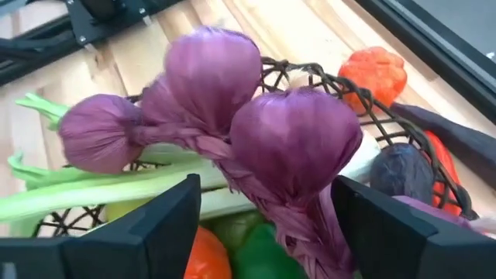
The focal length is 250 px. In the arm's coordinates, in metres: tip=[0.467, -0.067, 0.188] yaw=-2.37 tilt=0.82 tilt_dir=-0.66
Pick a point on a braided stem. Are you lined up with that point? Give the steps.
Braided stem: at (284, 222)
Going straight down, the gripper lands at: (270, 183)
Offset right in the picture: about 0.004 m
Offset up in the picture: about -0.015 m
Picture right, in the arm's axes = (cos(yaw), sin(yaw)) = (cos(-2.37), sin(-2.37)) = (-0.717, -0.697)
Picture up, in the arm's axes = (-sin(yaw), cos(yaw)) = (0.697, -0.717)
Move = offset right * picture right + offset up * picture up = 0.004 * (-0.717, -0.697) + (-0.015) * (0.697, -0.717) = (-0.013, 0.008) m
Goal = tip + move = (0.467, -0.067) + (-0.013, 0.008) = (0.454, -0.059) m
Length of the move = sqrt((-0.013)^2 + 0.008^2) = 0.015 m
Lined up (within 0.02 m)? 0.015 < 0.02, so yes
